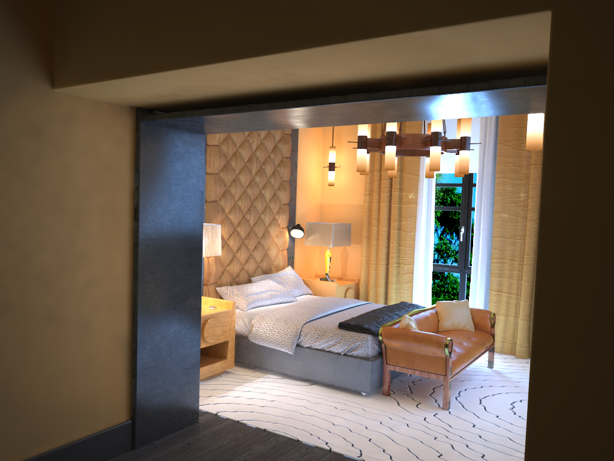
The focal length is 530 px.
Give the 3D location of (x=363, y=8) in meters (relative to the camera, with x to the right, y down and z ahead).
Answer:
(0.20, -0.82, 1.87)

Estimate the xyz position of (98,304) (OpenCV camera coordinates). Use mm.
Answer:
(-1259, 379, 3202)

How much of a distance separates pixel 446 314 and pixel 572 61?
13.9ft

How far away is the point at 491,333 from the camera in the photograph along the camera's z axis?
5530 millimetres

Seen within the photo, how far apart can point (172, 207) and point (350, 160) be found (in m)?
4.10

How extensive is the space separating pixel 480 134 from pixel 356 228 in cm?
203

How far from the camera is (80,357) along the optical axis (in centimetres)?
312

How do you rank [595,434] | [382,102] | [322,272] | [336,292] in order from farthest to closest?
[322,272] → [336,292] → [382,102] → [595,434]

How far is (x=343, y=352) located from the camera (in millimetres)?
4636

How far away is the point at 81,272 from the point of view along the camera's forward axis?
309 centimetres

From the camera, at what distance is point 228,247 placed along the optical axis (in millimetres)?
5850

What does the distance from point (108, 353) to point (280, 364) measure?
6.67 feet

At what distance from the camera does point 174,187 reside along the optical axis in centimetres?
361

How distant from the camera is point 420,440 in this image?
147 inches

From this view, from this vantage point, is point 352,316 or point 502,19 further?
point 352,316

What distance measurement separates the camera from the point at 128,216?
11.0 feet

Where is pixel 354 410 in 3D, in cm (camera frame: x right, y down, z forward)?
(38, 135, 424)

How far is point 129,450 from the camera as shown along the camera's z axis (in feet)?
11.3

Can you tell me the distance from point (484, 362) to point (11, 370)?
15.1 ft

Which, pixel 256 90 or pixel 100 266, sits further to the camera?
pixel 100 266

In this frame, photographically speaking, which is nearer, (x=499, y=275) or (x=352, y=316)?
(x=352, y=316)

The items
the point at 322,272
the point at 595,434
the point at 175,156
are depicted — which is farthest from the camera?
the point at 322,272

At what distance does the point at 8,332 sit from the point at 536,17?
2.77 meters
